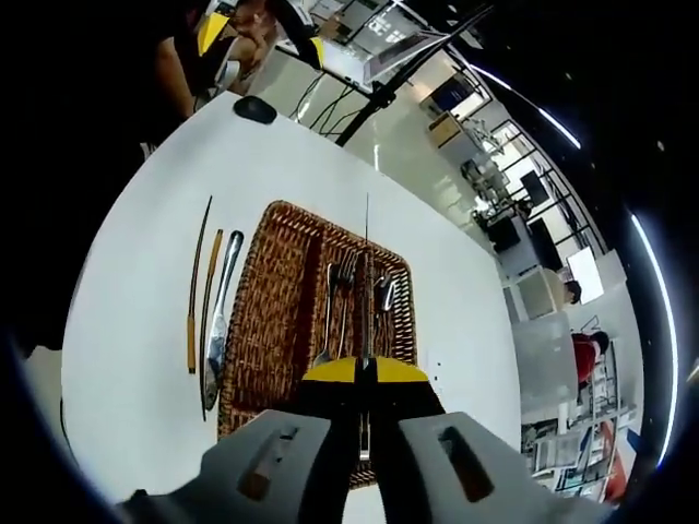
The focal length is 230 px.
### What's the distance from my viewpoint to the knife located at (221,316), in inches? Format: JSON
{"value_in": 8.8}

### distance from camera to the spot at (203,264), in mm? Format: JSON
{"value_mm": 232}

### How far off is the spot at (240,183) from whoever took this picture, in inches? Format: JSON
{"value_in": 12.3}

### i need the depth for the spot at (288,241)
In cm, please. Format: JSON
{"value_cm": 32.3}

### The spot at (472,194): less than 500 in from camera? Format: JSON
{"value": true}

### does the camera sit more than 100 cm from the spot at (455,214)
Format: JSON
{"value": true}

